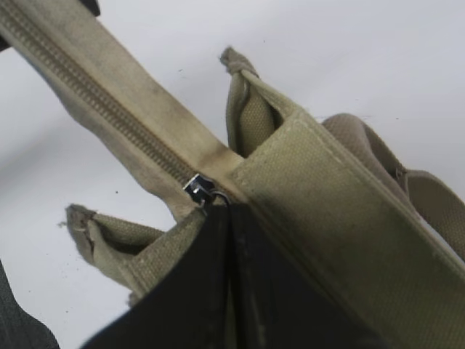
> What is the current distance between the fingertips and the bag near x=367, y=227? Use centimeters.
4.5 centimeters in a straight line.
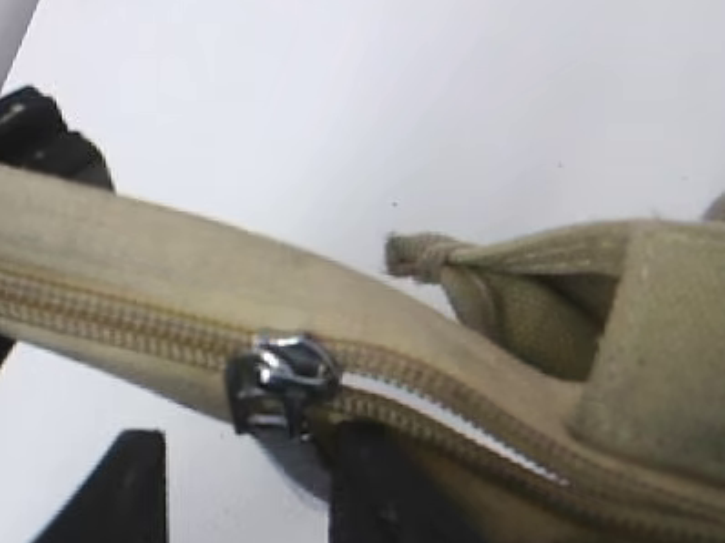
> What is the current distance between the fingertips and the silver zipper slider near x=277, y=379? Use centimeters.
2.1 centimeters in a straight line.
